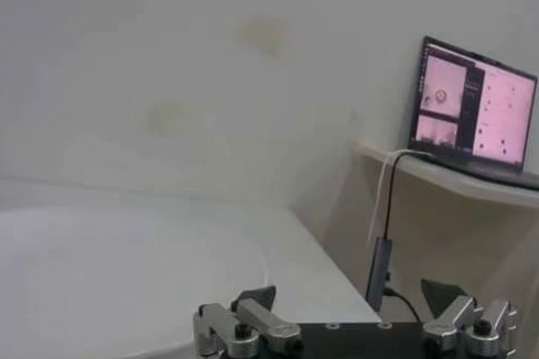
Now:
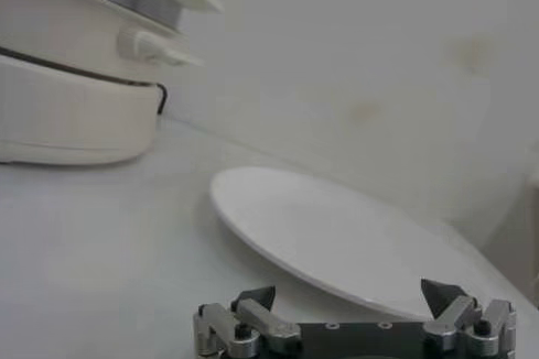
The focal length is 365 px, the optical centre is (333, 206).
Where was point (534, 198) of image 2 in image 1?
[364, 164]
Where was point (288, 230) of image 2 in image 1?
[22, 283]
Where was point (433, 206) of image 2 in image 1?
[269, 195]
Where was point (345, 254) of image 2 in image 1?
[103, 290]
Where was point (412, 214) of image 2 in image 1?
[244, 209]
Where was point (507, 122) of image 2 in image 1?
[318, 98]
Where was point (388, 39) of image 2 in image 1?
[167, 31]
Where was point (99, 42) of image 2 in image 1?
out of view
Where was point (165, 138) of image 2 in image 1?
out of view
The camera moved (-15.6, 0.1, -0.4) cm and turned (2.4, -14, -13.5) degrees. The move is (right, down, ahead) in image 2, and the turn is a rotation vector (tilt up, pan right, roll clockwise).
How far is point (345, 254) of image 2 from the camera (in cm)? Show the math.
Match in image 1: (103, 290)
Lens distortion: small
Without the rotation = (103, 290) rotated by (-2.4, 14, 13.5) degrees = (198, 255)
Disparity in x = 198 - 345 = -147 px
Pixels from centre = 198 - 333 = -135 px
Depth = (focal length × move right - pixels from centre × move ahead) / disparity = (365 × (-15.6) - (-135) × (-0.4)) / (-147) = (-5694 - 54) / (-147) = -5748 / (-147) = 39.1 cm
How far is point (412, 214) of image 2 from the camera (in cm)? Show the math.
Match in image 1: (244, 209)
Lens distortion: small
Without the rotation = (244, 209) rotated by (-2.4, 14, 13.5) degrees = (334, 214)
Disparity in x = 334 - 412 = -78 px
Pixels from centre = 334 - 333 = 1 px
Depth = (focal length × move right - pixels from centre × move ahead) / disparity = (365 × (-15.6) - 1 × (-0.4)) / (-78) = (-5694 - (-0.4)) / (-78) = -5693.6 / (-78) = 73.0 cm
